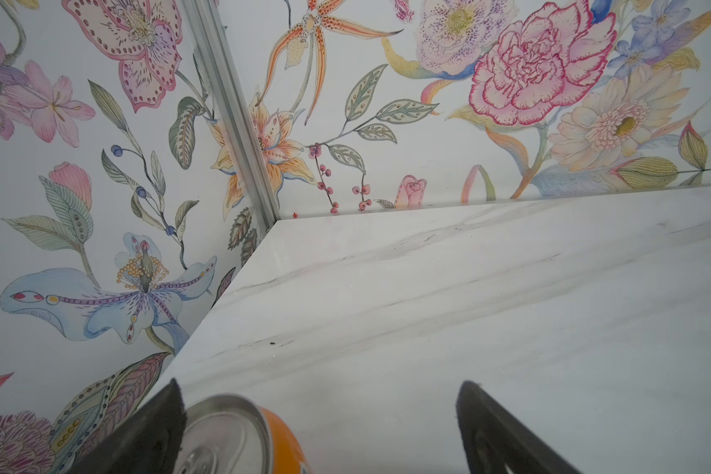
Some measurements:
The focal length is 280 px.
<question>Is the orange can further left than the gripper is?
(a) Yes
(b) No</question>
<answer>(a) Yes</answer>
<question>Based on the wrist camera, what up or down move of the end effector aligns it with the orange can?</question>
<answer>down 1.6cm</answer>
